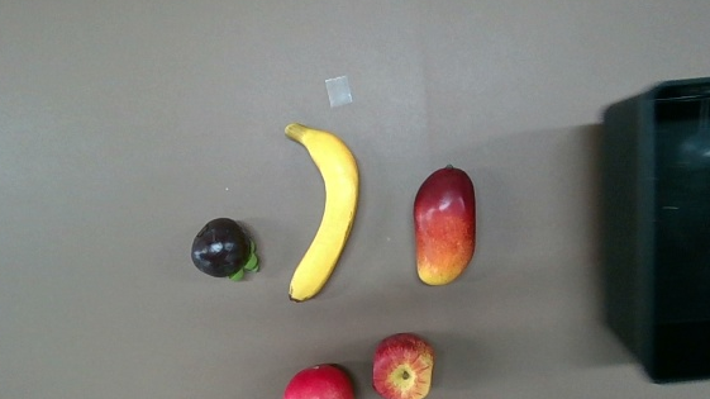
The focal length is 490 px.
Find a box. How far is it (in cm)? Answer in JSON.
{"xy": [685, 143], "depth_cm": 50.6}
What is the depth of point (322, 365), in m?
0.543
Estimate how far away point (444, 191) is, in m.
0.478
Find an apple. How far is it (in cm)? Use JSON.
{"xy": [404, 354], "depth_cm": 49.5}
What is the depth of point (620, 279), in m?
0.488
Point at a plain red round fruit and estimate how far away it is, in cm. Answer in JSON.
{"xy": [319, 397], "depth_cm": 50.3}
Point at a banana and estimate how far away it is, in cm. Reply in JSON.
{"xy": [333, 157], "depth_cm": 50.8}
